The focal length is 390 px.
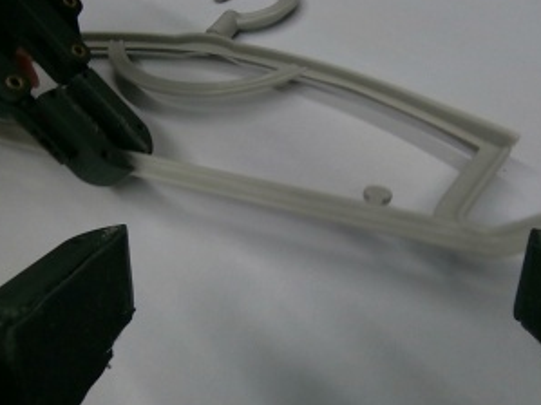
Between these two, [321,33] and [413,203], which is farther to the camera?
[321,33]

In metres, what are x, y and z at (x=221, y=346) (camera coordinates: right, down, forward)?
(-0.017, 0.049, 0.135)

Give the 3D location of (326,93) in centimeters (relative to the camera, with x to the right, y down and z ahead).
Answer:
(2.9, -5.7, 20.4)

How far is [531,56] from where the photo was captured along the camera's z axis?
20.4 cm

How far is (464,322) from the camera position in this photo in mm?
130

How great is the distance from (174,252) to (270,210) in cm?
4.2

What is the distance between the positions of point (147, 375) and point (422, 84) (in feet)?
0.598

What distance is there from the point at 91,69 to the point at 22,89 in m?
0.032

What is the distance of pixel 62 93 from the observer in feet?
0.505

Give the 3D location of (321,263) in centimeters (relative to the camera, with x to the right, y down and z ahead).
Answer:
(1.9, 2.3, 14.9)

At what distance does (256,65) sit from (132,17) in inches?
4.20

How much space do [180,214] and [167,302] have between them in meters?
0.040

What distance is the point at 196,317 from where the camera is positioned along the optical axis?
14.2 cm

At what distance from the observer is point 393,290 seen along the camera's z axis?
13.9cm

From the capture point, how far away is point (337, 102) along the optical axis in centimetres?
19.9

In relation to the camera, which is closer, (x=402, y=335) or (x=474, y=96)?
(x=402, y=335)

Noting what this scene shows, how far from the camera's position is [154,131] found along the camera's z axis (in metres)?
0.201

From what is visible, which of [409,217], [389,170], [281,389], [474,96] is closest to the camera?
[281,389]

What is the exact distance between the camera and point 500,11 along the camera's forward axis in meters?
0.230

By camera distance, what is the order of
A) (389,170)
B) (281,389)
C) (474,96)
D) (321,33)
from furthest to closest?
(321,33)
(474,96)
(389,170)
(281,389)

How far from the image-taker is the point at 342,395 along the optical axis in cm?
12.1

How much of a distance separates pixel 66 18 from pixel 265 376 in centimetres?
16.1

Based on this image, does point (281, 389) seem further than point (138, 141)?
No
